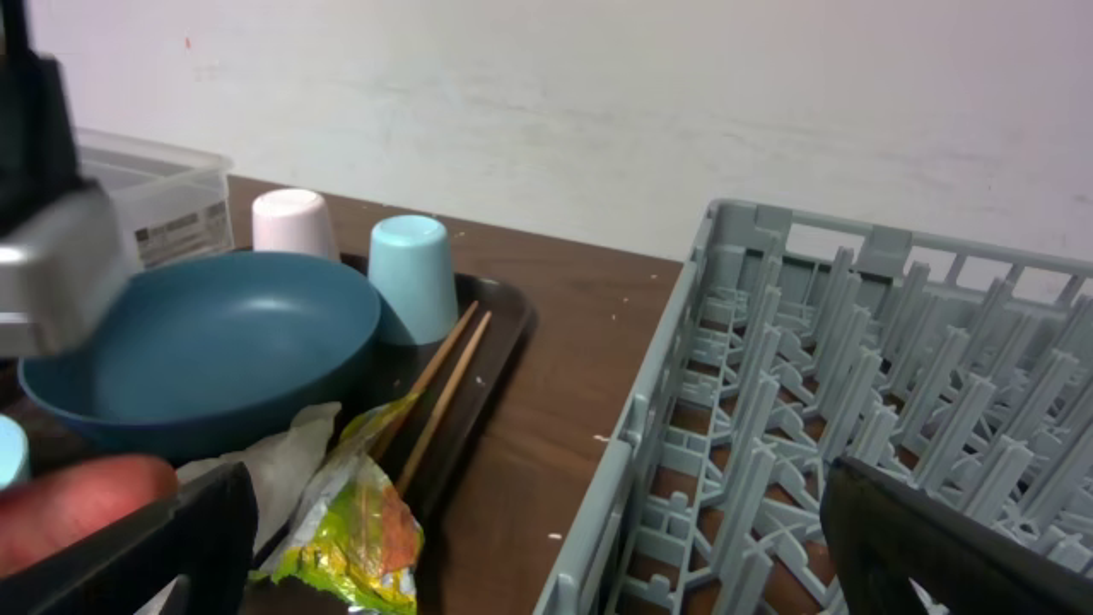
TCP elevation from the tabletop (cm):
17.2
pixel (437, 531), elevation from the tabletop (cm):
0.0
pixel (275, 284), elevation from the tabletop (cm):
3.1
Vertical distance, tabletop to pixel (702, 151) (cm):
12.1
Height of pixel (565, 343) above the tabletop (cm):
0.0
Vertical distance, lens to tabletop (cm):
24.9
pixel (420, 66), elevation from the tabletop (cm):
16.7
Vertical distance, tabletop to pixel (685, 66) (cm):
19.8
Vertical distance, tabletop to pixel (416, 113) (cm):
11.6
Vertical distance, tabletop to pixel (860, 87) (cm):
19.8
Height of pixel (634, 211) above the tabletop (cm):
4.6
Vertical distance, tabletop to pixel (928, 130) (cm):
17.0
